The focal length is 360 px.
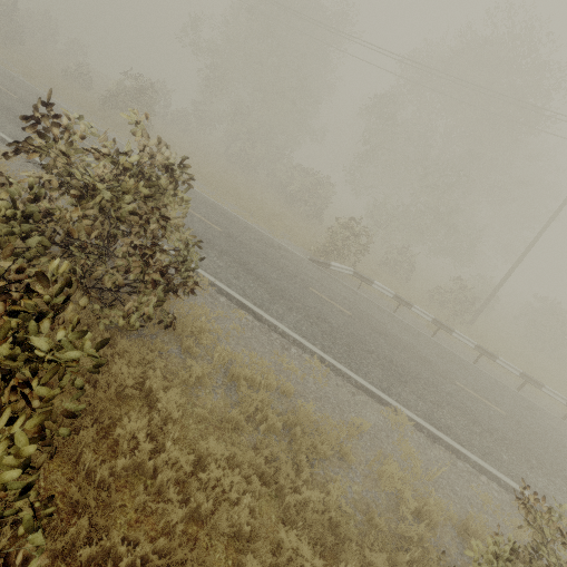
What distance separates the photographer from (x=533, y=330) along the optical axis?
26.2 m

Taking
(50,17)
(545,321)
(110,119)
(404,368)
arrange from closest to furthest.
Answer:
1. (404,368)
2. (110,119)
3. (545,321)
4. (50,17)

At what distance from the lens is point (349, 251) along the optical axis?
60.7 feet

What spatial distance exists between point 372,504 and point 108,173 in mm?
7216

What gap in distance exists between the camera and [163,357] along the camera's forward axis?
22.6ft

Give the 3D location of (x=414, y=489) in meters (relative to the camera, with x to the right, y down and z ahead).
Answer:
(2.56, 4.00, 7.32)

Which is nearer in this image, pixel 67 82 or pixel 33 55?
pixel 67 82

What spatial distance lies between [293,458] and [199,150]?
26.5 m

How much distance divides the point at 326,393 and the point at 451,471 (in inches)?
128

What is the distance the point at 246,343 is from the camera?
28.3 ft

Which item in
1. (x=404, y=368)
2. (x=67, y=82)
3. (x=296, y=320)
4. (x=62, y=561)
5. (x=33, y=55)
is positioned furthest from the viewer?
(x=33, y=55)

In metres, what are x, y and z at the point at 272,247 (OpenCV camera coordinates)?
(-0.49, -1.57, 15.27)

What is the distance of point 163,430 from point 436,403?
7.86m

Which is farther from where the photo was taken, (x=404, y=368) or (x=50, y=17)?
(x=50, y=17)

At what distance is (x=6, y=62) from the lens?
2176 centimetres

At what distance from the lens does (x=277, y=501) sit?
18.9 feet

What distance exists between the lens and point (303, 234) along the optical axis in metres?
20.4

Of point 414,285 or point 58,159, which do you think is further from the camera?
point 414,285

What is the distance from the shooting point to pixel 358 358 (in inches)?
412

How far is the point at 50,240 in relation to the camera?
16.4 ft

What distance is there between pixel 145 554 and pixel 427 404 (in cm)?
815
